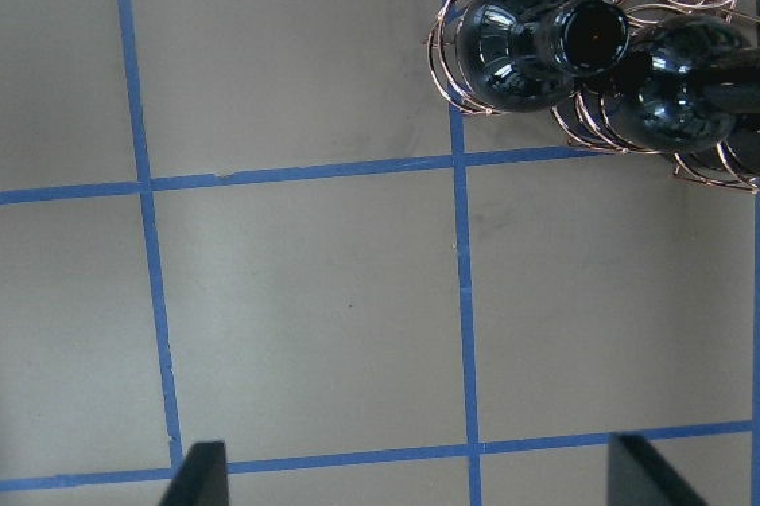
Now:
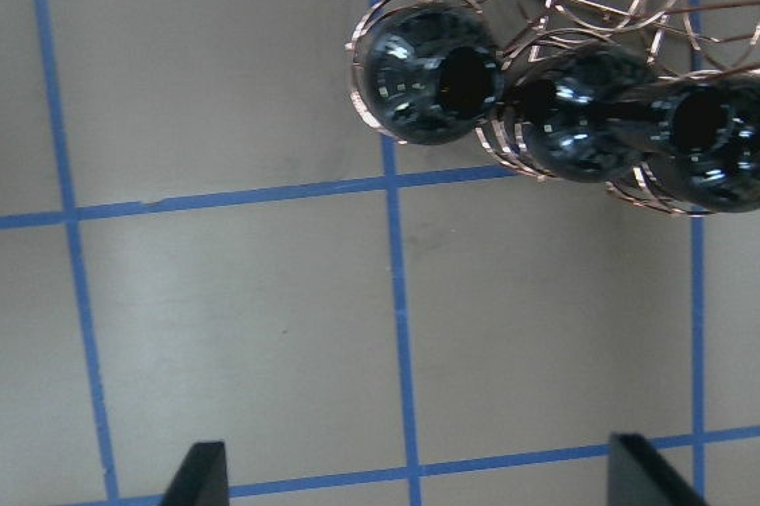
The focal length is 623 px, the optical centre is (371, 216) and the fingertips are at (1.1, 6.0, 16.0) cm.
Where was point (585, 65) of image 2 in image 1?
[676, 36]
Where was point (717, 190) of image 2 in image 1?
out of view
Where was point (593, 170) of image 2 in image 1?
[682, 139]
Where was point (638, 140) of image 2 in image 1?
[745, 103]
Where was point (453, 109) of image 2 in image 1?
[583, 62]
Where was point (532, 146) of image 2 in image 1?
[622, 116]
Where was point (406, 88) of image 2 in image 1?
[509, 51]
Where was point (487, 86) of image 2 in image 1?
[617, 39]
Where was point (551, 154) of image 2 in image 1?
[643, 122]
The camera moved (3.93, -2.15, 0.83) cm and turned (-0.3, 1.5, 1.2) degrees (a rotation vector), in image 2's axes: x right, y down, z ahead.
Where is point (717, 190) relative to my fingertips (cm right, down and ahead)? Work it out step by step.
Same point in image 1: out of view, so can't triangulate
Depth ≈ 31.7 cm
Right of the camera = (x − centre x) × depth / focal length = (717 − 371) × 31.7 / 623 = 17.6 cm
Down from the camera = (y − centre y) × depth / focal length = (190 − 216) × 31.7 / 623 = -1.3 cm
Offset = (right, down, depth) − fingertips = (17.6, -1.3, 31.7) − (1.1, 6.0, 16.0) = (16.5, -7.3, 15.7) cm
If I closed now, would that point be between the fingertips? no
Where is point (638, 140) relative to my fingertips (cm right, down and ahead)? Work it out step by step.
Same point in image 1: (745, 103)
Lens distortion: small
Corrected for the turn = (745, 103) rotated by (0.3, -1.5, -1.2) degrees = (721, 94)
Disparity in x = 721 − 638 = 83 px
Pixels from centre = 721 − 371 = 350 px
Depth = (focal length × move right − pixels from centre × move ahead) / disparity = (623 × 3.93 − 350 × 0.83) / 83 = (2448.39 − 290.5) / 83 = 2157.89 / 83 = 26.0 cm
Right of the camera = (x − centre x) × depth / focal length = (638 − 371) × 26.0 / 623 = 11.1 cm
Down from the camera = (y − centre y) × depth / focal length = (140 − 216) × 26.0 / 623 = -3.2 cm
Offset = (right, down, depth) − fingertips = (11.1, -3.2, 26.0) − (1.1, 6.0, 16.0) = (10.0, -9.2, 10.0) cm
If I closed now, would that point be between the fingertips? no
